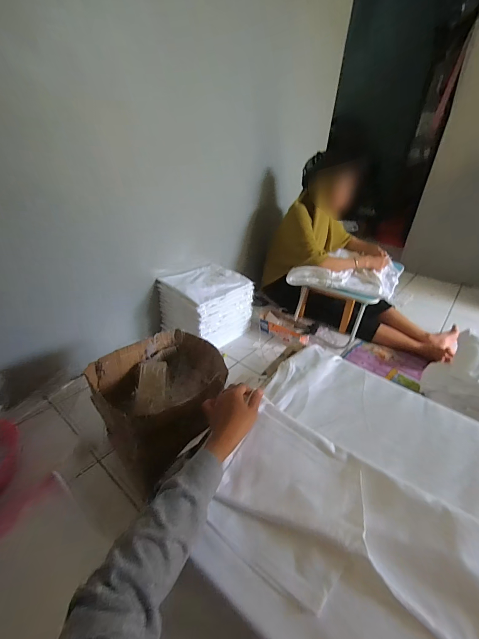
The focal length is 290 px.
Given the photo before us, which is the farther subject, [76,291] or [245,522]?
[76,291]

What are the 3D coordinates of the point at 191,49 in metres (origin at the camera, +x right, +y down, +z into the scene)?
(-0.182, -1.027, 1.119)

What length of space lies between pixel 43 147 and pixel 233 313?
0.847 meters

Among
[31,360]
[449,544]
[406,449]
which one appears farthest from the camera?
[31,360]

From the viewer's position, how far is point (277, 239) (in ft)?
4.995

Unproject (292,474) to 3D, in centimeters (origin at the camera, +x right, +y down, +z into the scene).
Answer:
(8.4, 24.3, 46.0)

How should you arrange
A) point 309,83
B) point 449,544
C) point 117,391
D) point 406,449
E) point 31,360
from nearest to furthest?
point 449,544 < point 406,449 < point 117,391 < point 31,360 < point 309,83

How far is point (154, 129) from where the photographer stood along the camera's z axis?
1.127 metres

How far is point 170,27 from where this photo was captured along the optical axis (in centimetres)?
103.3

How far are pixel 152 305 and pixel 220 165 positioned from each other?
0.731 m

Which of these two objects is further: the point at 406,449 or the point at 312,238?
the point at 312,238

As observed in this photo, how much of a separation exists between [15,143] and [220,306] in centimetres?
78.8

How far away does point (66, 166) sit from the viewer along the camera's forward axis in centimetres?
91.5

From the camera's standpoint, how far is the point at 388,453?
0.495 m

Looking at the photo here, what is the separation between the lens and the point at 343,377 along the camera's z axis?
0.623 m

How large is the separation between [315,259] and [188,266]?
1.968 ft

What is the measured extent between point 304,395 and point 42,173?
93.6 centimetres

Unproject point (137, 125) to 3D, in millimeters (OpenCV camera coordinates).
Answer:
(-372, -712, 1076)

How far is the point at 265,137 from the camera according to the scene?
4.824 feet

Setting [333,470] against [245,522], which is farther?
[333,470]

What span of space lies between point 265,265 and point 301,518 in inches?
53.87

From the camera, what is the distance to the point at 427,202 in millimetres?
2154

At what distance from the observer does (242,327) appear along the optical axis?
1409 millimetres
